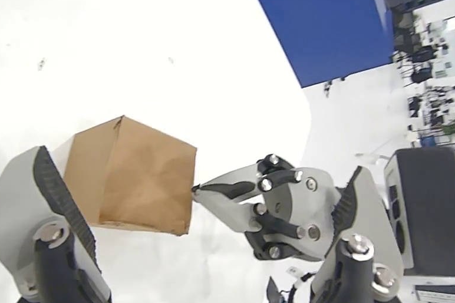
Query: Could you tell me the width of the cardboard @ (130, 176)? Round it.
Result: Probably around 4 in.
